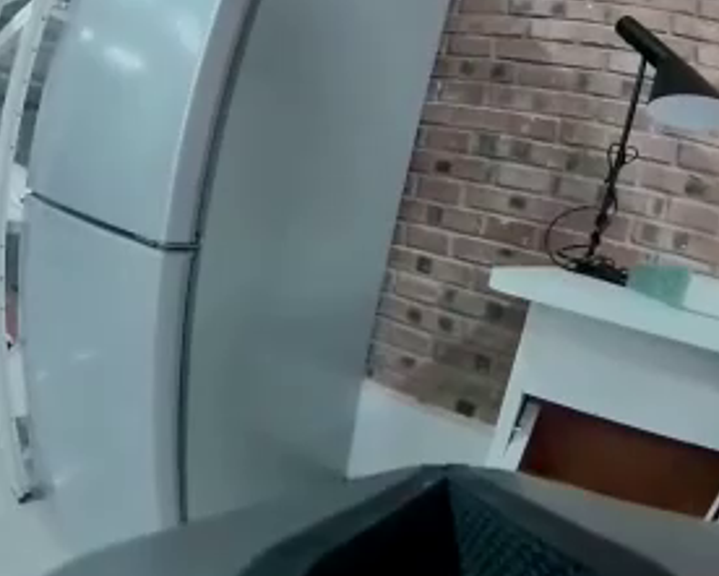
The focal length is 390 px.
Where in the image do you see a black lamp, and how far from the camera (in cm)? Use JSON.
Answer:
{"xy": [660, 97], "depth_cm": 45.3}

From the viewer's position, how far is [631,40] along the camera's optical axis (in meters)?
0.536

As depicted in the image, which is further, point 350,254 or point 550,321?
point 350,254

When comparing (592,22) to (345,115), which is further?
(592,22)

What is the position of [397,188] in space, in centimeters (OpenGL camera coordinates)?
(7.6, 20.8, -81.0)

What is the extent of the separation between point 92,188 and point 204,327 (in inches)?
9.04

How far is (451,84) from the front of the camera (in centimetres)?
84.0

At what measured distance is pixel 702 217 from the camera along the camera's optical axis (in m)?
0.587

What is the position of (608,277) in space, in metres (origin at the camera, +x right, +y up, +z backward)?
(0.411, 0.016, -0.570)

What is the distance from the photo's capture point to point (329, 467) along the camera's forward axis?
35.36 inches

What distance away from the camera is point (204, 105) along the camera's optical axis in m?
0.388

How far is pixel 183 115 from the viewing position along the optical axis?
1.227 feet

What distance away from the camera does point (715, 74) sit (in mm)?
540

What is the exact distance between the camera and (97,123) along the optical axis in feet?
1.531

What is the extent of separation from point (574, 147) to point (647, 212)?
0.675 ft

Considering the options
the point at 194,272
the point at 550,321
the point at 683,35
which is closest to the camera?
the point at 550,321

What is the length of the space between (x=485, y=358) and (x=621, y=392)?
615 millimetres

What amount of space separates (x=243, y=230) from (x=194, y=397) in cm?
21.9
